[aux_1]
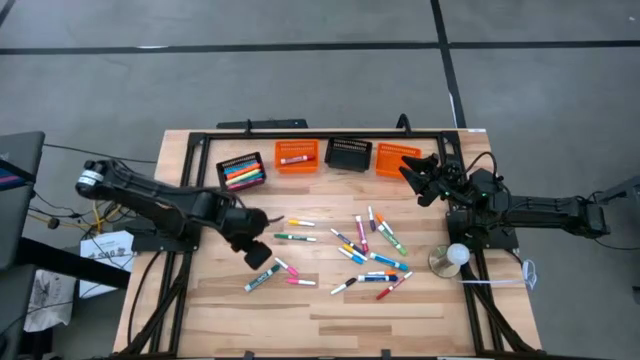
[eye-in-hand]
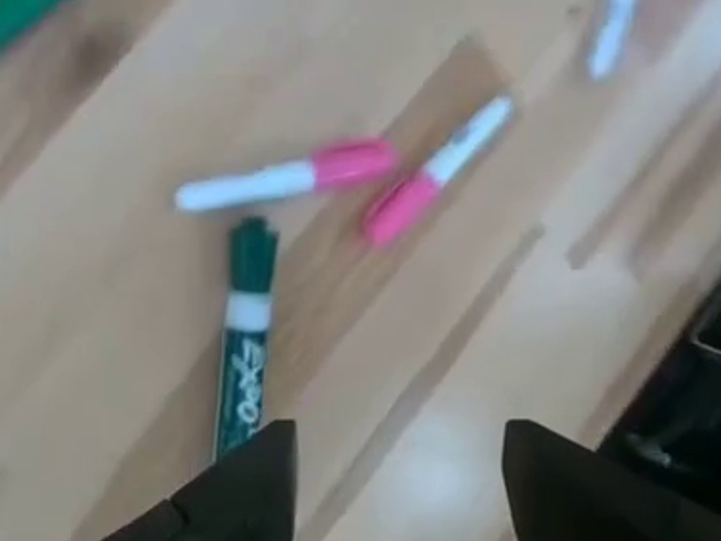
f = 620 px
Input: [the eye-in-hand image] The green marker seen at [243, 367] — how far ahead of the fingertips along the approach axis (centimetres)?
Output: about 11.9 cm
